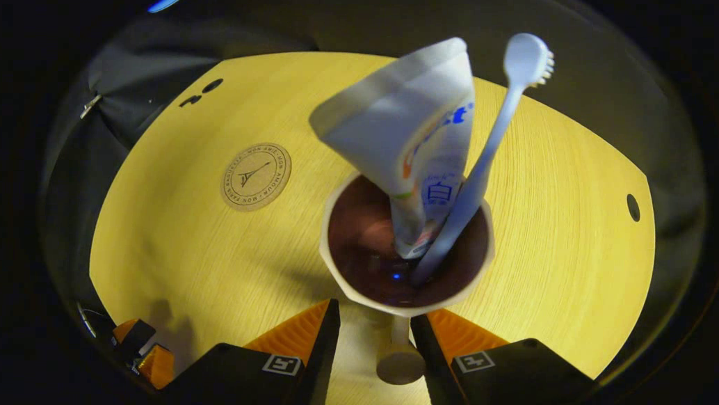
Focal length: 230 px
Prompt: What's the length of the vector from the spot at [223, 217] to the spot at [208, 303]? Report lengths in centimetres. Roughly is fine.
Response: Approx. 11 centimetres

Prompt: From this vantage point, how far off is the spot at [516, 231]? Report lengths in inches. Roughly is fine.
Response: Approx. 7 inches

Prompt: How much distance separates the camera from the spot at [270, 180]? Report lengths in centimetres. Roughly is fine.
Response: Approx. 22 centimetres

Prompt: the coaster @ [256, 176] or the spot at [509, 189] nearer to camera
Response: The spot at [509, 189]

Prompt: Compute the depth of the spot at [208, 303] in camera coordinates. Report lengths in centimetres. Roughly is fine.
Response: Approx. 17 centimetres

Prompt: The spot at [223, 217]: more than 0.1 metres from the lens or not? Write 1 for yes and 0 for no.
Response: 1

